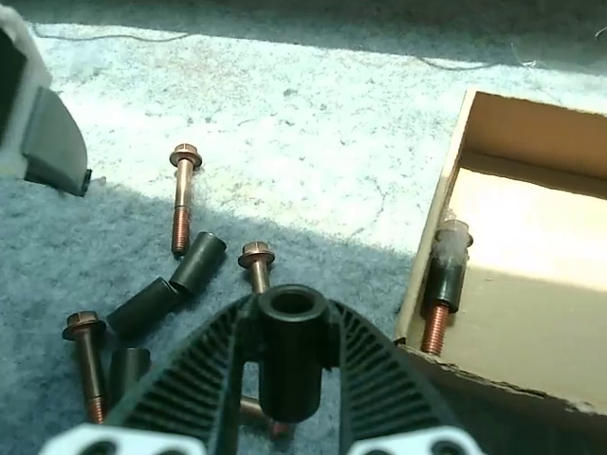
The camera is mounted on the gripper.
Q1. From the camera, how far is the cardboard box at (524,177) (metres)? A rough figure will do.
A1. approximately 0.26 m

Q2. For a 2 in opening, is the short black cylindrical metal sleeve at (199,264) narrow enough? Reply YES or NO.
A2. YES

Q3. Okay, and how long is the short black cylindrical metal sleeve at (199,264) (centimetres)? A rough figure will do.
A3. approximately 4 cm

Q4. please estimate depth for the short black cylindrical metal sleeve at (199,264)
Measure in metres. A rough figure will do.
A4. approximately 0.23 m

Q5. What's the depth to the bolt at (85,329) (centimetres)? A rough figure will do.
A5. approximately 22 cm

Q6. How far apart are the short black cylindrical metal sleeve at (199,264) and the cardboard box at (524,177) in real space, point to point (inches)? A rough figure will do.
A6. approximately 8 in

